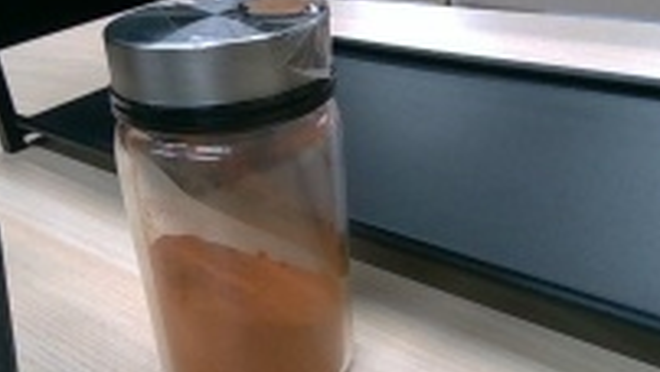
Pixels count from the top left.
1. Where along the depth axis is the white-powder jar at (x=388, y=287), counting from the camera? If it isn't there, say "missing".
missing
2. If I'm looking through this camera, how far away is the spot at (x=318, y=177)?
20 cm
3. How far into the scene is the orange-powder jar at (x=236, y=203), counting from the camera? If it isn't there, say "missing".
19 cm
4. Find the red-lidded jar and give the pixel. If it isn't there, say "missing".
missing
